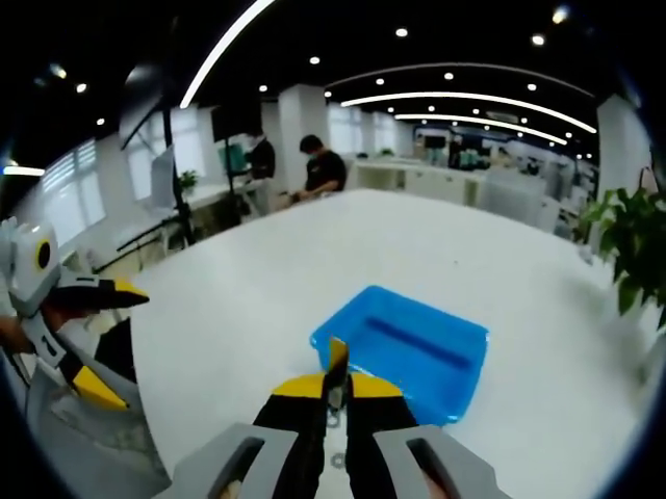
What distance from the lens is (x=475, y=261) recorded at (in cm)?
43.5

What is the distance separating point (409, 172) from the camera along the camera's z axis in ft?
7.988

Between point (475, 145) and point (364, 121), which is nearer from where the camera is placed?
point (475, 145)

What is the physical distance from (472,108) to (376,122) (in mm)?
2495

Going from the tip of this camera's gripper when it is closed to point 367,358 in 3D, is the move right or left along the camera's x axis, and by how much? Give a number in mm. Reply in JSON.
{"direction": "right", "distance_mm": 35}

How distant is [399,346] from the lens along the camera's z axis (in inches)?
10.29

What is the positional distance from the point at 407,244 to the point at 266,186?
6.820 feet

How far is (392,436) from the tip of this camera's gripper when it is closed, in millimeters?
77

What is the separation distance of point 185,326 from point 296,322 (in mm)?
200

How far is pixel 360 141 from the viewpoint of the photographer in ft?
16.107

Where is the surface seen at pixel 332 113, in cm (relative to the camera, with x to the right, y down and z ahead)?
(-8.4, -346.8, 424.5)

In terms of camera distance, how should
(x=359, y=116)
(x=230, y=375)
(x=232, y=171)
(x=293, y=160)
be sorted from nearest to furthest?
(x=230, y=375), (x=232, y=171), (x=293, y=160), (x=359, y=116)

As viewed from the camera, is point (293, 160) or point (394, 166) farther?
point (293, 160)

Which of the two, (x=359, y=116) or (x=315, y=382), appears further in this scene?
(x=359, y=116)

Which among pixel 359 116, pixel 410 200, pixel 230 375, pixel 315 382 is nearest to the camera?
pixel 315 382

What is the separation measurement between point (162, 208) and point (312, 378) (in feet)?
2.961

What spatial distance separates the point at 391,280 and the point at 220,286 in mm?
343

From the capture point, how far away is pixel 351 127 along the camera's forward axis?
4633 mm

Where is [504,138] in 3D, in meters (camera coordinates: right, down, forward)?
(3.568, -2.659, 3.081)

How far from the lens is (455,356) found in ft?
0.752

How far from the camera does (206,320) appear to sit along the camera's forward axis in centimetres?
31.8

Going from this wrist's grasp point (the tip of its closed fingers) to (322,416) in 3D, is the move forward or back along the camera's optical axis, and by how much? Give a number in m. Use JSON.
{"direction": "back", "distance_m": 0.060}

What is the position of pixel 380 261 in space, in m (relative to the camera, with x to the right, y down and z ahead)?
(0.094, -0.005, 0.461)

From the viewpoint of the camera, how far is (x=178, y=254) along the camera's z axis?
586 millimetres

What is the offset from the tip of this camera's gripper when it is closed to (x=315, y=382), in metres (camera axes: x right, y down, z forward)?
(-0.013, -0.009, -0.037)

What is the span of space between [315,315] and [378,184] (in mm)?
3557

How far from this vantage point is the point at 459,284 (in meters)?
0.369
